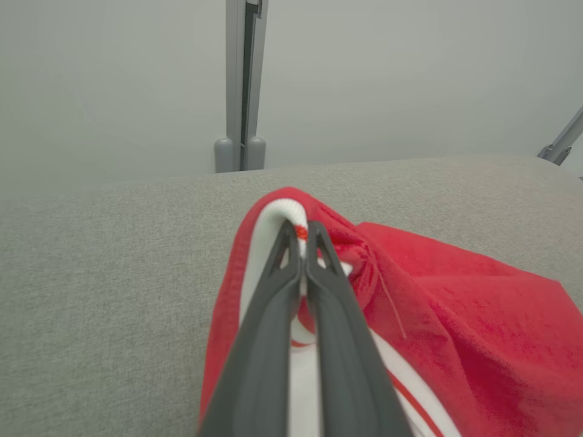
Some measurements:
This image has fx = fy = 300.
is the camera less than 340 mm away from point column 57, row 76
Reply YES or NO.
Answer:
NO
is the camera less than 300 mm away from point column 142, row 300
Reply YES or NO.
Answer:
YES
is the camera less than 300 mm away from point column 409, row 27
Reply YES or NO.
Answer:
NO
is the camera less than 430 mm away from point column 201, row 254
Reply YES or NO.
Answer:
YES
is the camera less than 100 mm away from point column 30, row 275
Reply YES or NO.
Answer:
NO
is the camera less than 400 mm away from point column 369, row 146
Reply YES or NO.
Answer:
NO
